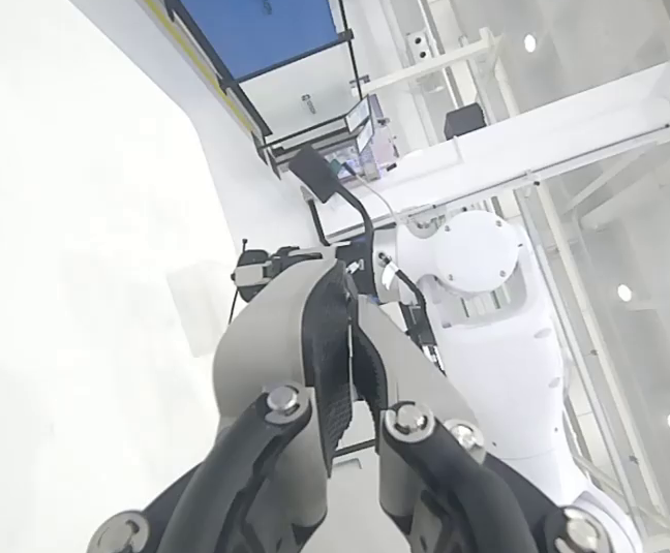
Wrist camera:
Give me the depth of point (176, 110). (in cm) Number only. 65
Need depth of point (643, 390) from the camera. (in cm) Number only. 419
Check whether the distance from the camera to point (259, 41) is below 400 centimeters. Write 1 for yes and 0 for no. 1
in the picture how much farther away point (656, 191) is than point (80, 499)
(in cm) Number only. 324
Compare the depth of point (22, 99) and point (620, 59). Which is farther? point (620, 59)
Quick check: how far is point (643, 390) from point (22, 99), in cm? Number only. 505
